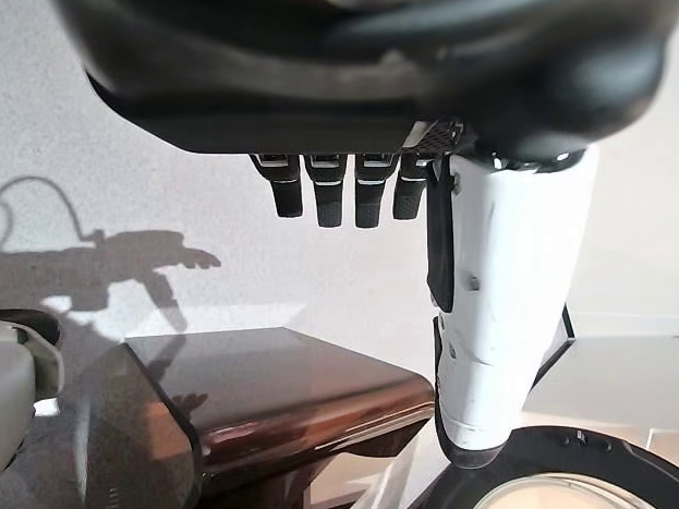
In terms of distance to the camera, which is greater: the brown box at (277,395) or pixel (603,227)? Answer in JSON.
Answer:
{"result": "pixel (603,227)"}
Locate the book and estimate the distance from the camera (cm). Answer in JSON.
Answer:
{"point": null, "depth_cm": null}
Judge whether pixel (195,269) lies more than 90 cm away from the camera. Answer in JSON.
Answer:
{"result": false}
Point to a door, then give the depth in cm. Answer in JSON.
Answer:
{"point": null, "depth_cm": null}
